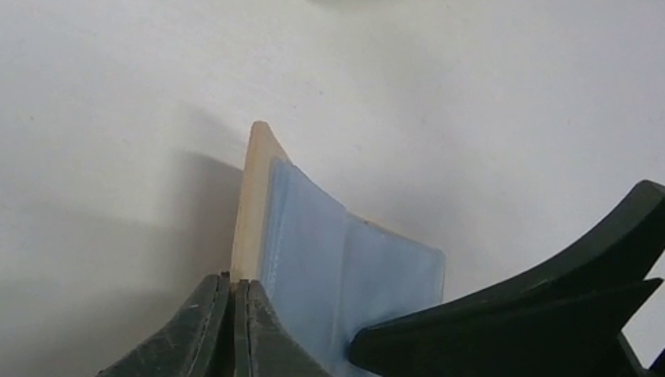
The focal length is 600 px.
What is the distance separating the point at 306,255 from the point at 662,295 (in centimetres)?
48.9

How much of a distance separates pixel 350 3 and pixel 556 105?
21.5 cm

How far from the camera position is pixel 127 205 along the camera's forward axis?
166mm

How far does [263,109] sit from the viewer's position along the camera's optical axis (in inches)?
8.31

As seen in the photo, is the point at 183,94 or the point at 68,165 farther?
the point at 183,94

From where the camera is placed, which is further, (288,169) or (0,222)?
(288,169)

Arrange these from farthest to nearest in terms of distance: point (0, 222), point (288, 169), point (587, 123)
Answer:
1. point (587, 123)
2. point (288, 169)
3. point (0, 222)

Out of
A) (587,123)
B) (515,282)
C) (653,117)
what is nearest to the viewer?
(515,282)

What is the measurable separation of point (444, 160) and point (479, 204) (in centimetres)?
4.0

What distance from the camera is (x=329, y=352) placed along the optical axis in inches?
8.31

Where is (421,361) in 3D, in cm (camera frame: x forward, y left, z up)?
(21.8, -3.2, -6.3)

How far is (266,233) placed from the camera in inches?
6.63

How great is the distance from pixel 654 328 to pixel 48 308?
1.775ft

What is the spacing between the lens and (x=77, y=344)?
15.0cm

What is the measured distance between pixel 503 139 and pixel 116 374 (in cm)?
30.4

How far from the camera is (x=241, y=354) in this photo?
0.09 metres

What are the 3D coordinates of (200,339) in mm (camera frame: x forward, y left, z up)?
(97, 22, -25)

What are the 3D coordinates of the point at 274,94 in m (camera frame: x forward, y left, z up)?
(0.216, 0.021, 0.034)

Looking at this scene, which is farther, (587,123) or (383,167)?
(587,123)

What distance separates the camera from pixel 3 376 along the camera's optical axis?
135 mm

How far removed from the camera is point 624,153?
0.52 m

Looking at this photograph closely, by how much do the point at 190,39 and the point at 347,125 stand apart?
0.08 metres

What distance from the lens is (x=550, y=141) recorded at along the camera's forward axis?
402 millimetres
